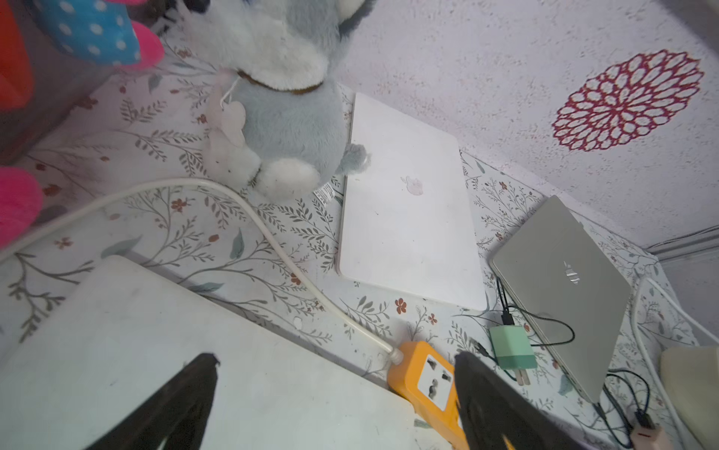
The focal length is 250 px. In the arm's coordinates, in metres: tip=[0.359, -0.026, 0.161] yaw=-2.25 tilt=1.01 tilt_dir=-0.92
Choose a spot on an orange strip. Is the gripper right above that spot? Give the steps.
Orange strip: at (424, 381)
Where the gripper would land: (283, 367)
Gap right in the picture ≈ 0.128 m
Gap up in the picture ≈ -0.011 m
Picture right, in the arm's axes = (cos(yaw), sin(yaw)) = (cos(-2.25), sin(-2.25)) = (-0.628, -0.778)
Picture up, in the arm's axes = (-sin(yaw), cos(yaw)) = (0.778, -0.628)
Move = gap right · picture right + gap up · picture up = 0.128 · (-0.628, -0.778) + (-0.011) · (0.778, -0.628) = (-0.089, -0.093) m
New position = tip + move = (0.359, -0.026) + (-0.089, -0.093) = (0.270, -0.119) m
Distance to move = √((-0.089)² + (-0.093)²) = 0.129 m
Lined up (within 0.02 m)? 0.129 ≥ 0.02, so no
